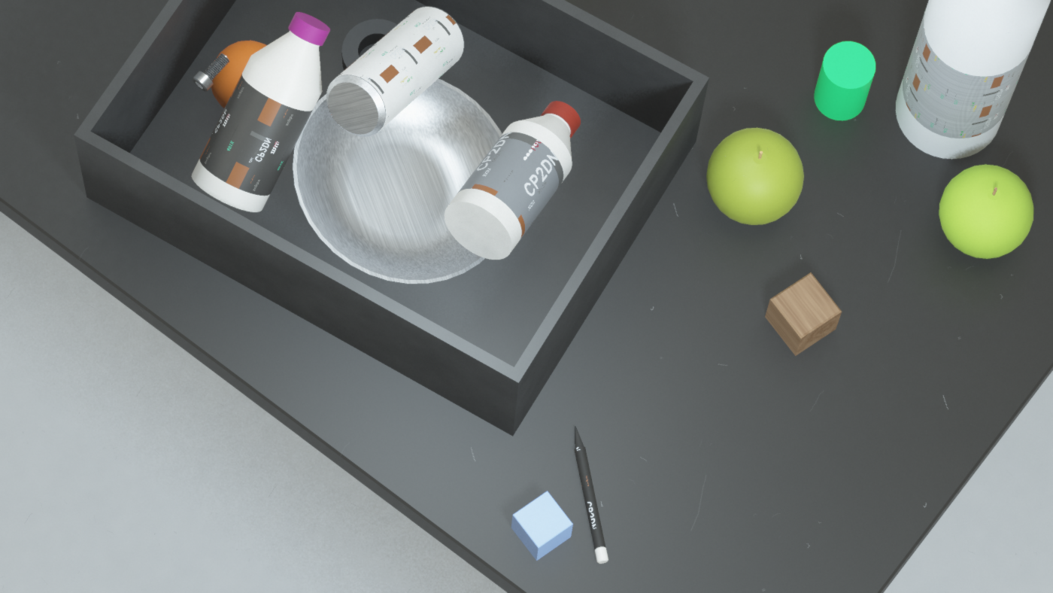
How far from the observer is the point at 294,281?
2571 millimetres

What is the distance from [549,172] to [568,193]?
0.13 metres

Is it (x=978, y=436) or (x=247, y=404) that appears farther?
(x=247, y=404)

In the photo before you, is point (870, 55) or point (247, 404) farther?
point (247, 404)

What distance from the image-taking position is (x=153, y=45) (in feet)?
8.51

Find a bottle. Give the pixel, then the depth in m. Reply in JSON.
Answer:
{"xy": [514, 183], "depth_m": 2.536}

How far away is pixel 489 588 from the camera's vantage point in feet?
10.96

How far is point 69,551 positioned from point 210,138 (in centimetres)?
87.5

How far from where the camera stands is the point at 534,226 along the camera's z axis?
105.20 inches

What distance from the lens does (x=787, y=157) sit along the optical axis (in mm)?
2634

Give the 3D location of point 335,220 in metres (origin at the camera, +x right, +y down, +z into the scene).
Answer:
(-0.151, -0.060, 2.603)

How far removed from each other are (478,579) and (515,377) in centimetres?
87.7

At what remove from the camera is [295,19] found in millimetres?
2550

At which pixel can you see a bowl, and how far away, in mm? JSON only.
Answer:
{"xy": [394, 184], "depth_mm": 2634}

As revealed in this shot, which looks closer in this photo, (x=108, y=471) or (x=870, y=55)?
(x=870, y=55)

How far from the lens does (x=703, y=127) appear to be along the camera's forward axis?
2.71 metres

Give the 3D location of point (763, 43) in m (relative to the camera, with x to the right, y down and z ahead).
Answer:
(0.197, -0.211, 2.746)

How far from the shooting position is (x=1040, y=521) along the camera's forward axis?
3391 mm

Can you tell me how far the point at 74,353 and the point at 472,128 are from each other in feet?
2.95
